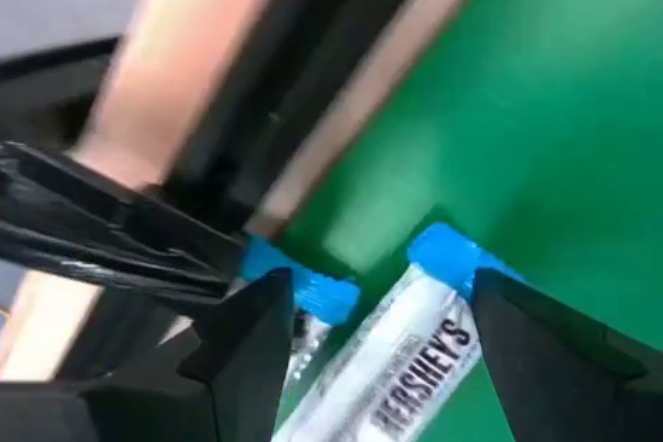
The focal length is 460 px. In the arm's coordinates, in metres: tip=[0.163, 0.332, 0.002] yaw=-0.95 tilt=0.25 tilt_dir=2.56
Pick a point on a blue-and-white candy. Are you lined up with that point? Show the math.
Blue-and-white candy: at (416, 364)
Where the gripper would land: (390, 291)
Error right in the image ≈ 0.008 m
Error up in the image ≈ -0.015 m
Image right, in the arm's axes = (cos(yaw), sin(yaw)) = (cos(-0.95), sin(-0.95)) = (0.582, -0.813)
Image up, in the arm's axes = (-sin(yaw), cos(yaw)) = (0.813, 0.582)
Move = error right · image right + error up · image up = 0.008 · (0.582, -0.813) + (-0.015) · (0.813, 0.582) = (-0.008, -0.015) m
New position = tip + move = (0.163, 0.332) + (-0.008, -0.015) = (0.155, 0.317) m
Length of the move = √((-0.008)² + (-0.015)²) = 0.017 m
Lined up (within 0.02 m)? 0.017 < 0.02, so yes
